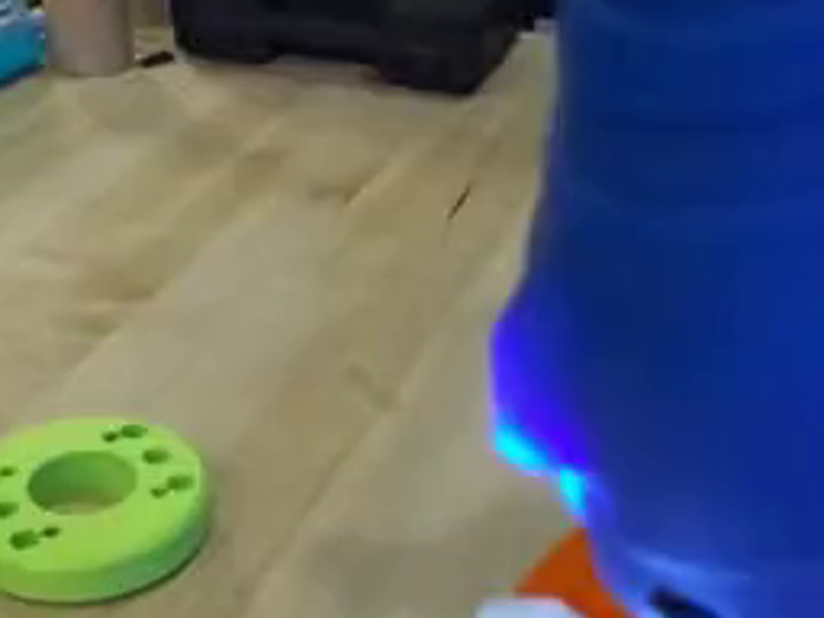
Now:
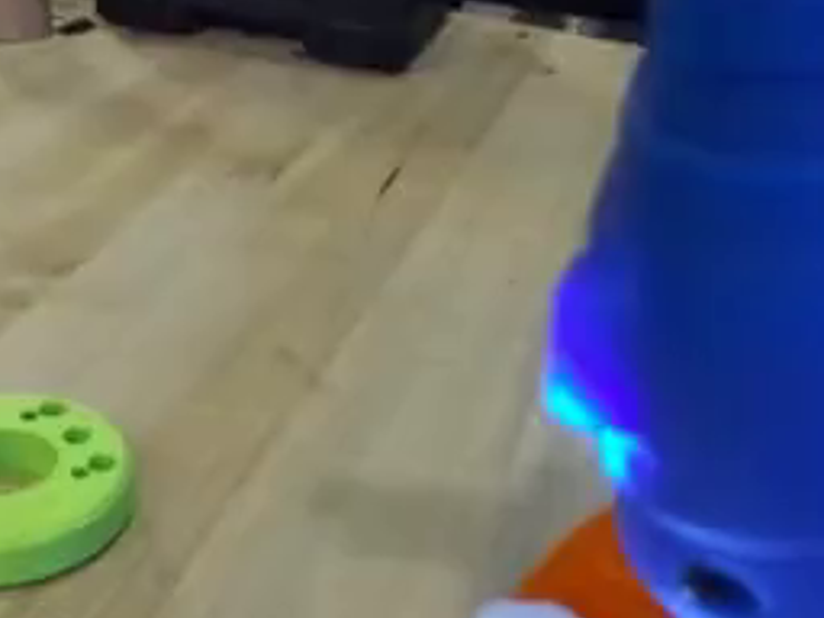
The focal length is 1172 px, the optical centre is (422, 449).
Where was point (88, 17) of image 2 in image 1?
[168, 49]
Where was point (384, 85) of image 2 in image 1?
[454, 107]
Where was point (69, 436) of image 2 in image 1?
[148, 456]
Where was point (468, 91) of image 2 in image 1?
[538, 110]
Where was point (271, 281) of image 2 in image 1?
[344, 303]
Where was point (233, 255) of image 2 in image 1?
[306, 278]
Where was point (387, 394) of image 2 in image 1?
[457, 412]
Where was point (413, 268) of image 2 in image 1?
[483, 287]
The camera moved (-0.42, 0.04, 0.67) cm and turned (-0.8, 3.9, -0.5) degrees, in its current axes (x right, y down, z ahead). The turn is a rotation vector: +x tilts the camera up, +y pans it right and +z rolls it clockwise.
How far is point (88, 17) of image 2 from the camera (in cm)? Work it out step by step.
In image 1: (168, 49)
Lens distortion: small
With the camera's turn undone = (168, 49) rotated by (0.8, -3.9, 0.5) degrees = (85, 21)
Shift in y = 21 − 17 = 4 px, too small to triangulate
Estimated depth ≈ 85.4 cm
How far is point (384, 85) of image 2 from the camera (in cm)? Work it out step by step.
In image 1: (454, 107)
Lens distortion: small
With the camera's turn undone = (454, 107) rotated by (0.8, -3.9, 0.5) degrees = (377, 89)
Shift in x = 377 − 384 = -7 px, too small to triangulate
Estimated depth ≈ 80.0 cm
